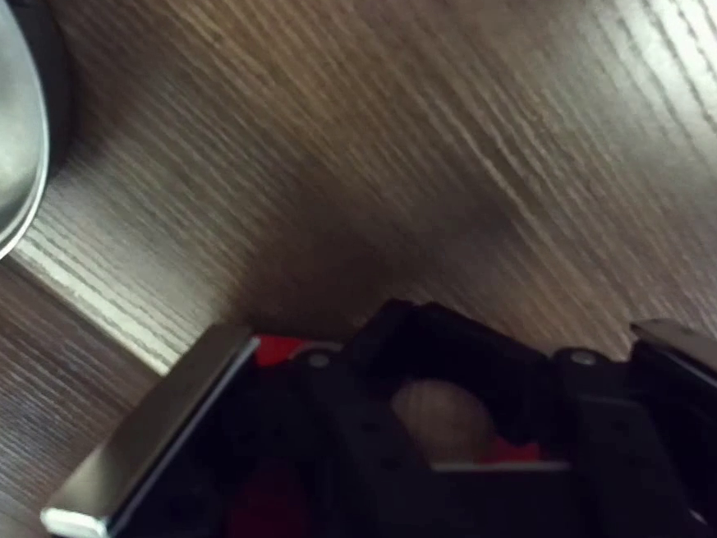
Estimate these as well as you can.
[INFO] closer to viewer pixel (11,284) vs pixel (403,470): pixel (403,470)
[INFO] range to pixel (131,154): 16.4 cm
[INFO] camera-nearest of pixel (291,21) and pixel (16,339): pixel (291,21)
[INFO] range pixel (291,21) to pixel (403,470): 11.2 cm
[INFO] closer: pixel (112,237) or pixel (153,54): pixel (153,54)
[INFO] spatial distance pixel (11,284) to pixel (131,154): 6.3 cm
